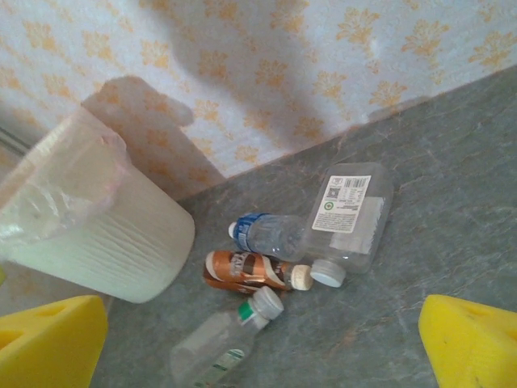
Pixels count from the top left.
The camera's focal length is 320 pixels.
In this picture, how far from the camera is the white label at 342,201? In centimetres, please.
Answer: 41.0
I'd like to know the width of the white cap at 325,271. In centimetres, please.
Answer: 3.8
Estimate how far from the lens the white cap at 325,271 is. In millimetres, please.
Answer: 374
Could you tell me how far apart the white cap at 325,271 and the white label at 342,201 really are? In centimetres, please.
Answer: 9.3
